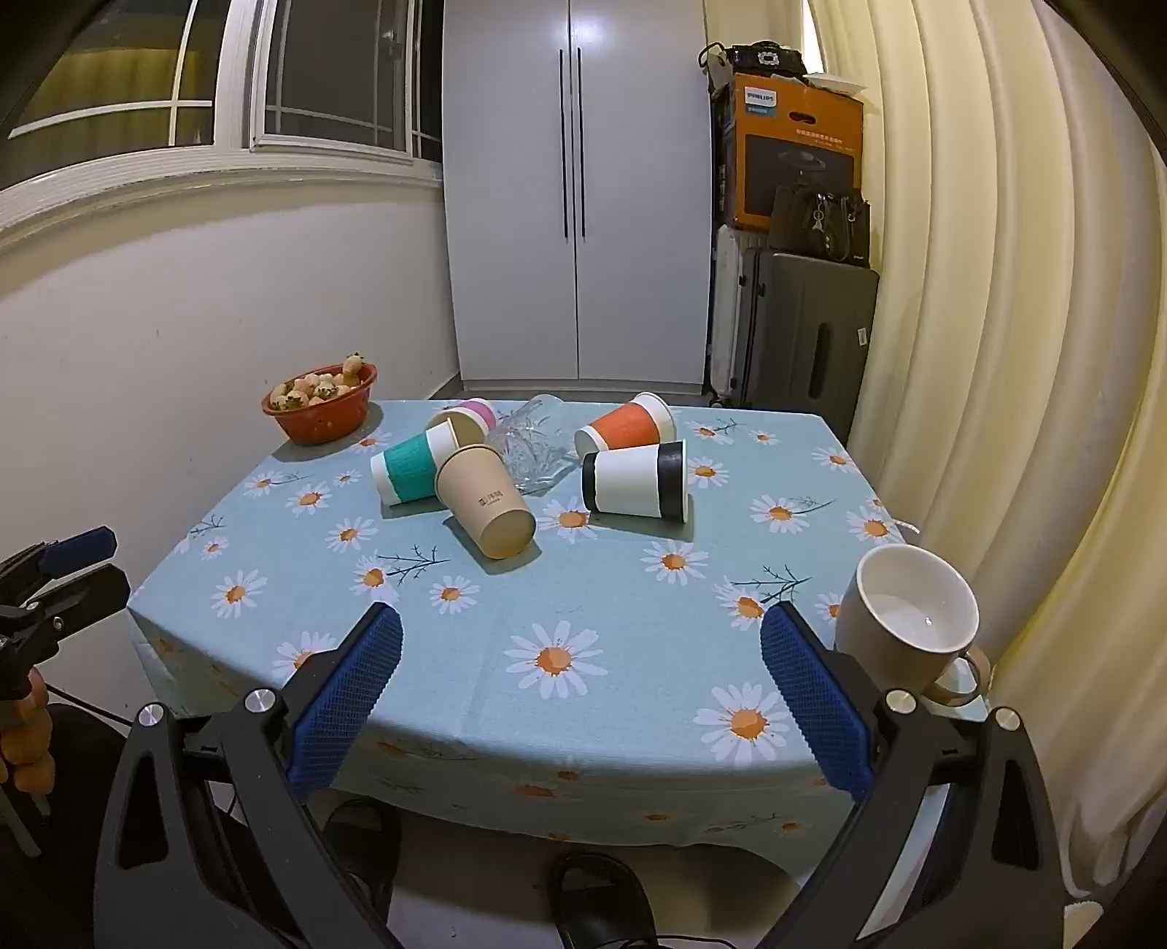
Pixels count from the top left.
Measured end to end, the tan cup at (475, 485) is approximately 10.4 cm.
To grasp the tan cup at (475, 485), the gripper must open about 5.5 cm.
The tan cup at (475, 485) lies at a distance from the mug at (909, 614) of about 35.9 cm.
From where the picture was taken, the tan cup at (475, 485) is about 36.0 cm away.
